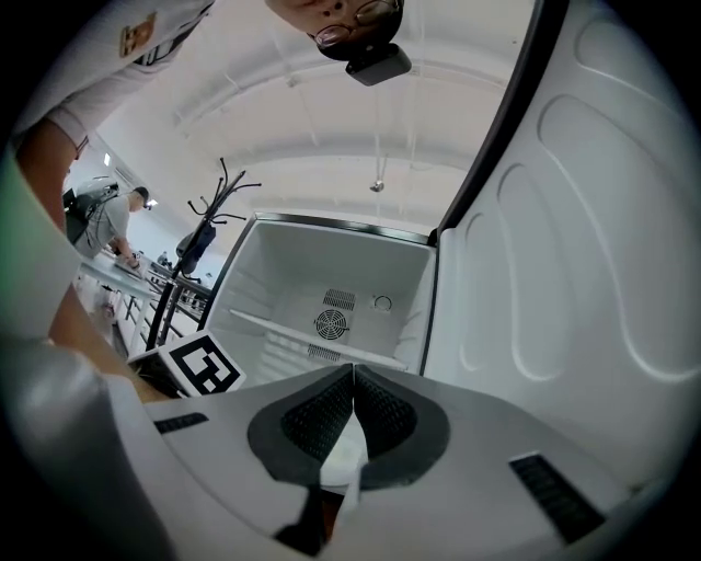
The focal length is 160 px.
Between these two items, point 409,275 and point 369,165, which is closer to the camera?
point 409,275

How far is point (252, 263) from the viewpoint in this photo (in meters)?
0.381

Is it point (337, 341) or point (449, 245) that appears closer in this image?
point (449, 245)

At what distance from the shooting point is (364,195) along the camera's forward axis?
2881mm

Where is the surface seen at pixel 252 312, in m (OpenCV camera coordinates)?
(-0.267, 0.085, 0.409)

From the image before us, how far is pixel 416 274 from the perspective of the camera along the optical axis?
1.074 feet

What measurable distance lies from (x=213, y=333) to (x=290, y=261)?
0.272 metres

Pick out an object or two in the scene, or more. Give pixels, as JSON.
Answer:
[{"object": "door", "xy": [571, 252]}]

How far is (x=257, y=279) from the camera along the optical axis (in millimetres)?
408

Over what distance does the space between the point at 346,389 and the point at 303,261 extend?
390 millimetres

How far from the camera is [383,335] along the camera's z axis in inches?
16.53

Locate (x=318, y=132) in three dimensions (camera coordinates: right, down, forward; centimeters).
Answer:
(-48.5, -223.5, 195.5)

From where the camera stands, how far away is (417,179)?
7.731ft

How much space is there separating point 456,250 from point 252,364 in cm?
53.6

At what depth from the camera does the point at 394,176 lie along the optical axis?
2.424 m

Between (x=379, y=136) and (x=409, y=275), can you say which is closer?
(x=409, y=275)

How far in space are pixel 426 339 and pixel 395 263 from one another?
0.172 meters

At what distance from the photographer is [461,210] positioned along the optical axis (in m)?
0.183
